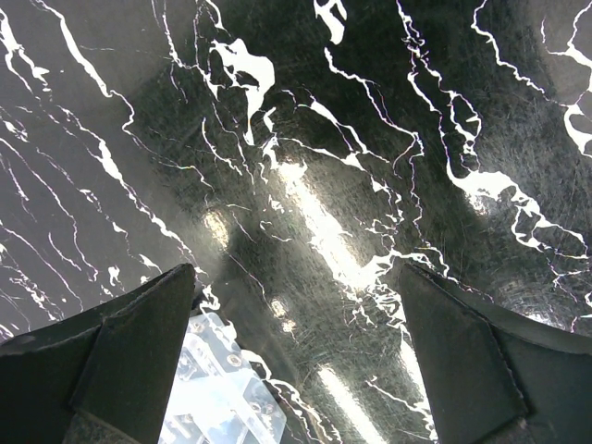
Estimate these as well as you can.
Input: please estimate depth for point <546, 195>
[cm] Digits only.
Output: 18.3
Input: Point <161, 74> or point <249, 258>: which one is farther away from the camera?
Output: point <249, 258>
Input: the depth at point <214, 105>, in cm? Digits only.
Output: 21.2
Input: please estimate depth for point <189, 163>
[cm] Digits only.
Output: 23.4
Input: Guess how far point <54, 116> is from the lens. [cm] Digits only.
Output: 24.7
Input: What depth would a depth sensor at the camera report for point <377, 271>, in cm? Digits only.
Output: 23.0
